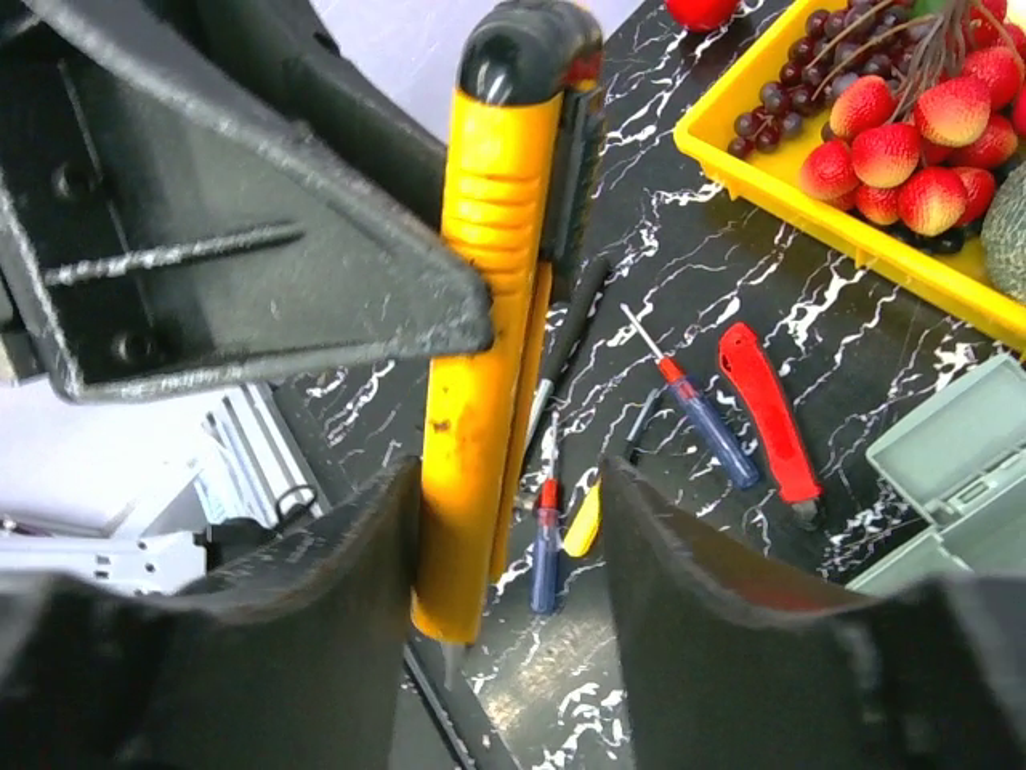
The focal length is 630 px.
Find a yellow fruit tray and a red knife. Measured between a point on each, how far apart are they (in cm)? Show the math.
Yellow fruit tray: at (953, 281), depth ≈ 39.0 cm
Red knife: at (746, 364), depth ≈ 47.1 cm
Difference across the image ≈ 11.3 cm
Depth difference = 47.1 − 39.0 = 8.1 cm
Distance = √(difference across the image² + depth difference²) = √(11.3² + 8.1²) = 13.9 cm
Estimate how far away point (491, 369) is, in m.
0.107
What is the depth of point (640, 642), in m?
0.100
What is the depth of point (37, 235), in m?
0.107
